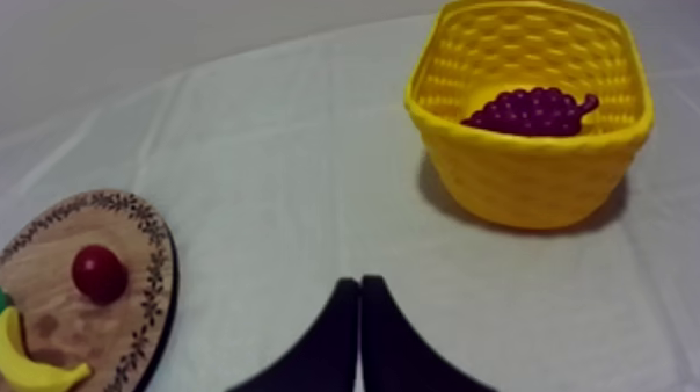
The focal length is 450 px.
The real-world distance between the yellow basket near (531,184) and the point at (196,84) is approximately 47 centimeters.
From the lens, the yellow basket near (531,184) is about 28 centimeters away.
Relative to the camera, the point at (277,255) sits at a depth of 36 centimeters.
